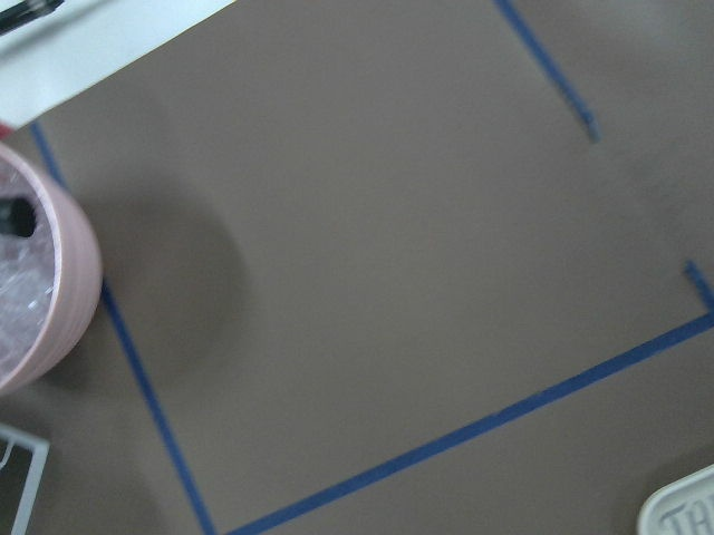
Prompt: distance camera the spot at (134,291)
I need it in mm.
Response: 428

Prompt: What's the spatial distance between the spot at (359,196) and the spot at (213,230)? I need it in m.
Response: 0.123

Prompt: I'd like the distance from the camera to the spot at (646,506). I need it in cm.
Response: 34.3

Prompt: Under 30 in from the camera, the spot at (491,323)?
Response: Yes.

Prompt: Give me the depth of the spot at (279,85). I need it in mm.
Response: 432

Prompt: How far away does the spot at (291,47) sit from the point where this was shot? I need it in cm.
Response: 43.6

